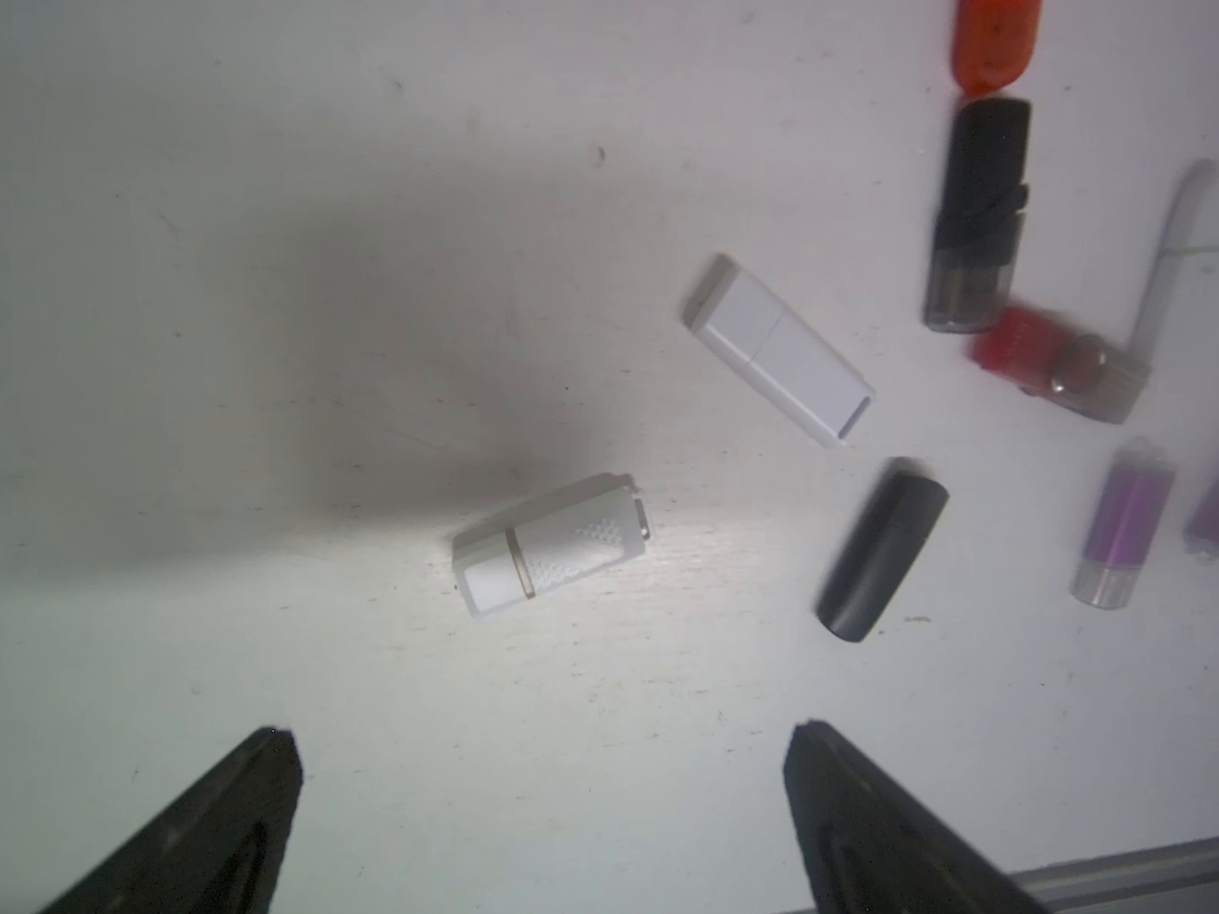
Q1. At what distance from the camera does the purple metallic drive near (1136, 489) appear in metres? Answer in a sentence.
A1. The purple metallic drive near (1136, 489) sits 0.17 m from the camera.

Q2. Please, the length of the black slider drive near (890, 534) in metres? Answer in a sentence.
A2. Along its longest axis, the black slider drive near (890, 534) measures 0.05 m.

